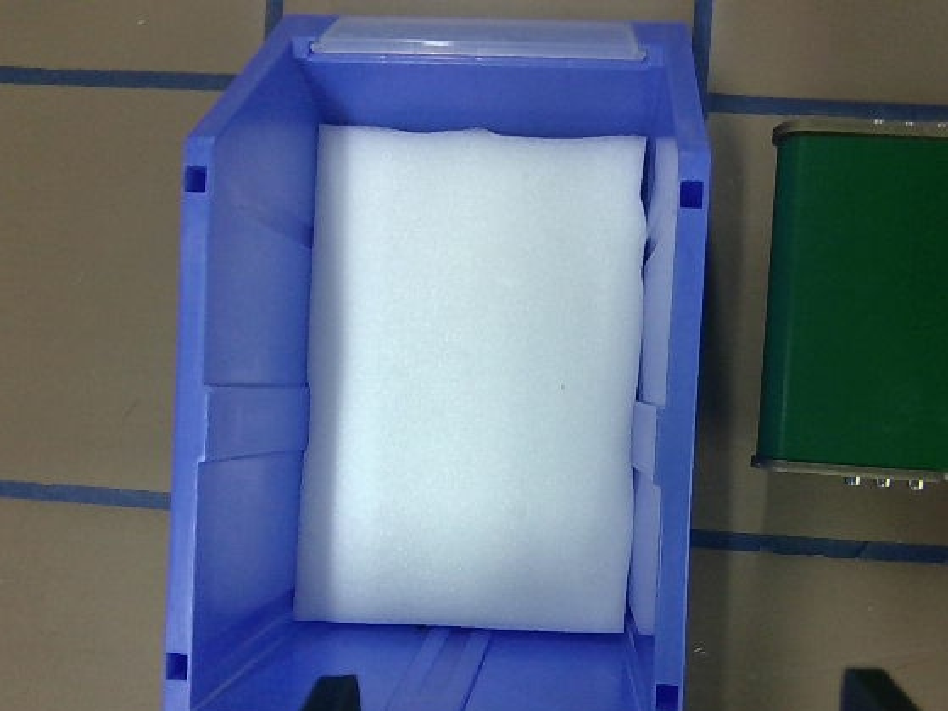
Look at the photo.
**Question:** Which is the more distant of the white foam and the blue bin?
**Answer:** The white foam

**Question:** In this image, is the white foam narrower than 7 cm? (Y/N)
**Answer:** N

**Question:** Give me a length estimate for the white foam.
**Answer:** 24.7 cm

